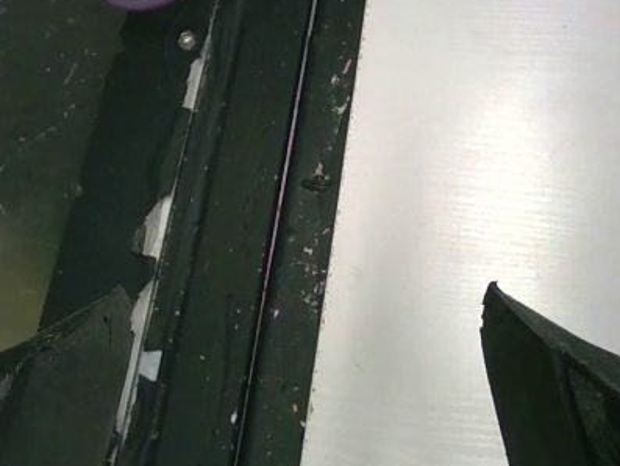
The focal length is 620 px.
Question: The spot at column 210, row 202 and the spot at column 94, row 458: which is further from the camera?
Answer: the spot at column 210, row 202

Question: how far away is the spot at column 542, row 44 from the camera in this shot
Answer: 370 mm

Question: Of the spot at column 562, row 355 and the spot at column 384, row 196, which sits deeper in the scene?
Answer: the spot at column 384, row 196

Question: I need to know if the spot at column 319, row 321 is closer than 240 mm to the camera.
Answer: no

